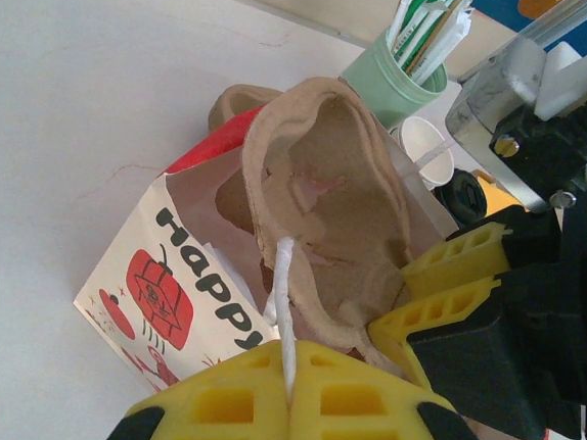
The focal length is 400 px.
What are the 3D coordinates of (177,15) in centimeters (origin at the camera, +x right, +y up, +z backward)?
(-15.0, 26.4, -50.7)

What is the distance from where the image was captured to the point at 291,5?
2.142 feet

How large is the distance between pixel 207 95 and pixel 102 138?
0.471 ft

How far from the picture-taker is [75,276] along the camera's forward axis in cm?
34.0

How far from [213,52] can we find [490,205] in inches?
19.18

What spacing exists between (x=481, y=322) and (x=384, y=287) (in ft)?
0.195

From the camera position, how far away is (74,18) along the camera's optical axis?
1.396 feet

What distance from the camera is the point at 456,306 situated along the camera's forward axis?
14.9 centimetres

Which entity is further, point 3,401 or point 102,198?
point 102,198

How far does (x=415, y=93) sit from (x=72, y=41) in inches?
15.09

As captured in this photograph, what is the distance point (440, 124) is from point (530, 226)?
66.6cm

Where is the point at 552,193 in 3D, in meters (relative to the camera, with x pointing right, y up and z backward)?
(0.068, 0.007, -0.106)

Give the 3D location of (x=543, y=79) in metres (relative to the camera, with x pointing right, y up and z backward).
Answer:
(0.060, 0.034, -0.097)

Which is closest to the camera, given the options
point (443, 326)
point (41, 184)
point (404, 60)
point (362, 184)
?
point (443, 326)

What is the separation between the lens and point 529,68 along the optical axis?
101 millimetres

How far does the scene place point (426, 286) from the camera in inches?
7.41

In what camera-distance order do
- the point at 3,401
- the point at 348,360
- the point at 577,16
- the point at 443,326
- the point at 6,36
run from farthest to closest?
the point at 577,16, the point at 6,36, the point at 3,401, the point at 443,326, the point at 348,360

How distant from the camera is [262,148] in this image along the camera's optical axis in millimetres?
138

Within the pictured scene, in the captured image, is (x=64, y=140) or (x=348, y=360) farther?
(x=64, y=140)

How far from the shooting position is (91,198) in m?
0.370

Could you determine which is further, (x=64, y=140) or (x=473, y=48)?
(x=473, y=48)

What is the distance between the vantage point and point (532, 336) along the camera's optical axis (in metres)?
0.125

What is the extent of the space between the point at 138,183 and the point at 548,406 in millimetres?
372
